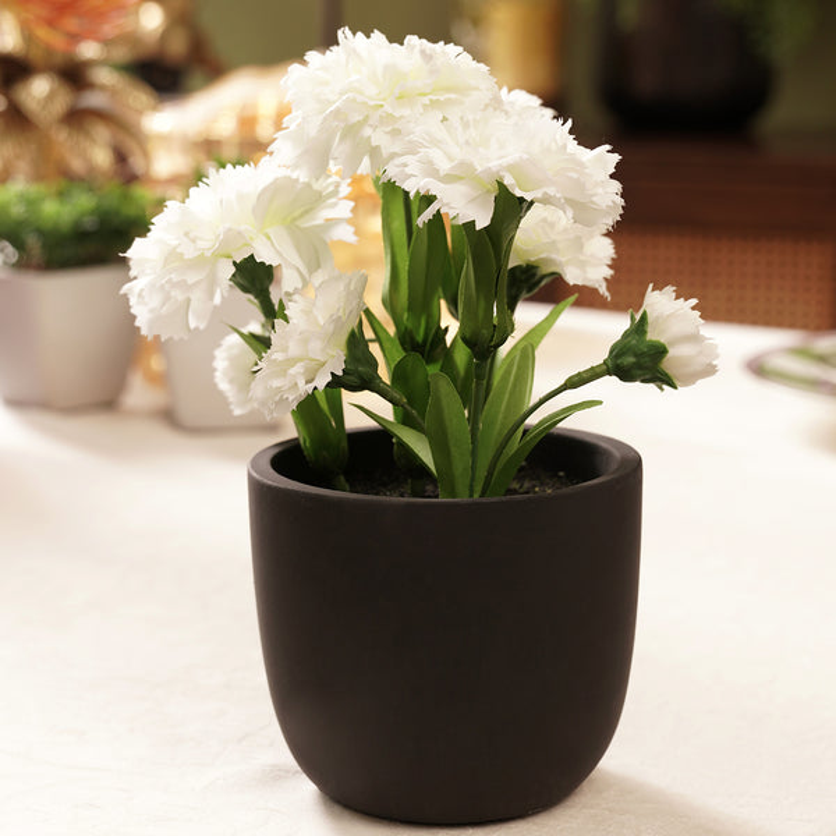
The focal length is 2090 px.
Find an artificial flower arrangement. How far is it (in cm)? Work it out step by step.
Location: (438, 255)
Edge pixels: (158, 218), (697, 322)
Size in pixels = √((697 - 158)² + (322 - 218)²) = 549 px
Real size ≈ 14.2 cm
Distance from the camera = focal length × real size / size in pixels = 2090 × 14.2 / 549 = 54.1 cm
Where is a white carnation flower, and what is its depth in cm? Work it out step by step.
Location: (512, 163)
Edge pixels: (389, 160), (617, 183)
Size in pixels = √((617 - 389)² + (183 - 160)²) = 229 px
Real size ≈ 5.5 cm
Distance from the camera = focal length × real size / size in pixels = 2090 × 5.5 / 229 = 50.2 cm
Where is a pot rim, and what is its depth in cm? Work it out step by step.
Location: (594, 440)
Edge pixels: (251, 477), (638, 466)
Size in pixels = √((638 - 251)² + (477 - 466)²) = 387 px
Real size ≈ 10.4 cm
Distance from the camera = focal length × real size / size in pixels = 2090 × 10.4 / 387 = 56.2 cm
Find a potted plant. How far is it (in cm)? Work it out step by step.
Location: (460, 471)
Edge pixels: (371, 36), (477, 817)
Size in pixels = √((477 - 371)² + (817 - 36)²) = 788 px
Real size ≈ 20.5 cm
Distance from the camera = focal length × real size / size in pixels = 2090 × 20.5 / 788 = 54.4 cm
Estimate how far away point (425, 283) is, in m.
0.579
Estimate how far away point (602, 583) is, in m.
0.549
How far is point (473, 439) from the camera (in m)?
0.564
